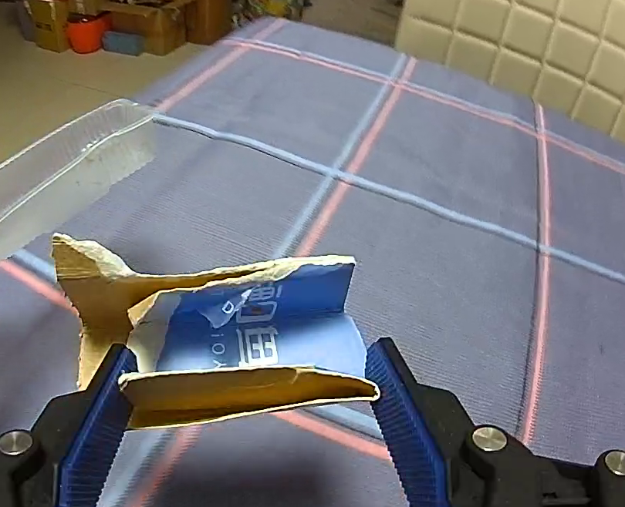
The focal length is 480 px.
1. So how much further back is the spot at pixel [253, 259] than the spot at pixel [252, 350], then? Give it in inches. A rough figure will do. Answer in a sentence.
Depth difference is 5 in.
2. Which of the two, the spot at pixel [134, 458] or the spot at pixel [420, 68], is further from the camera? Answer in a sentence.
That would be the spot at pixel [420, 68].
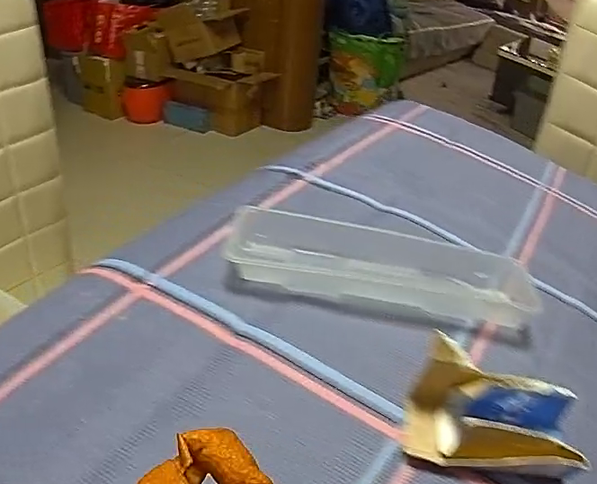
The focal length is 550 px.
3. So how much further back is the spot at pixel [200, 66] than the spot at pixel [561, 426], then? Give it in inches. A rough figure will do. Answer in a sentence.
Depth difference is 79 in.
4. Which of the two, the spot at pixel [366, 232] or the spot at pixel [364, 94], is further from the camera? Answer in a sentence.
That would be the spot at pixel [364, 94].
